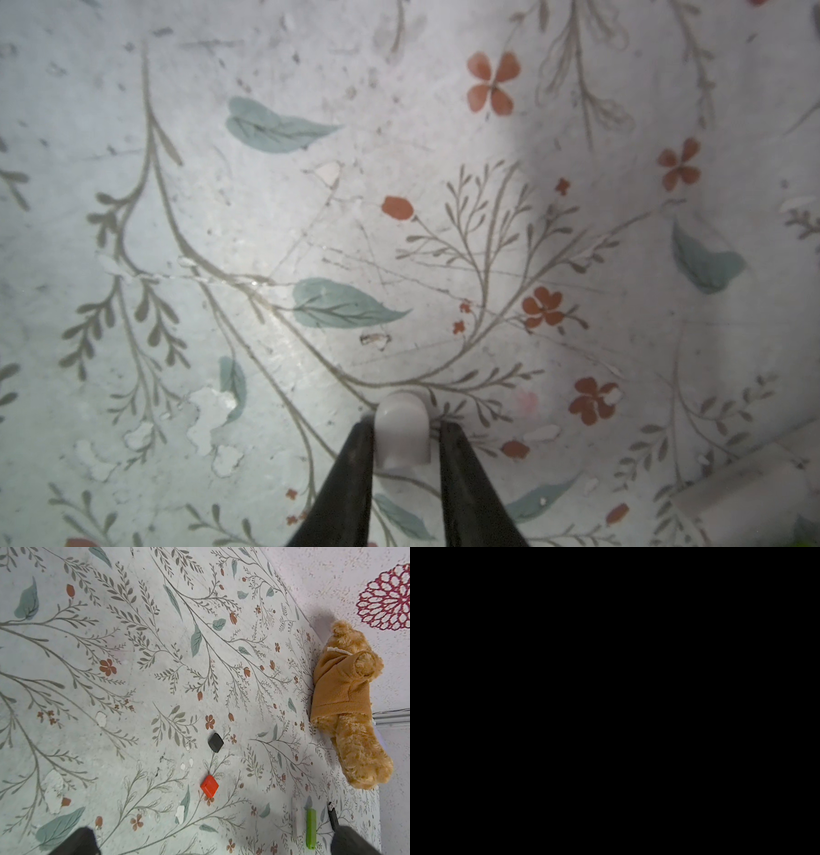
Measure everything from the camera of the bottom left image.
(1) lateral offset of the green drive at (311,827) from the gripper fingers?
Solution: It's 15.2 cm right.
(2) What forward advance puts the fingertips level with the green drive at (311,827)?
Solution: 22.2 cm in the pointing direction.
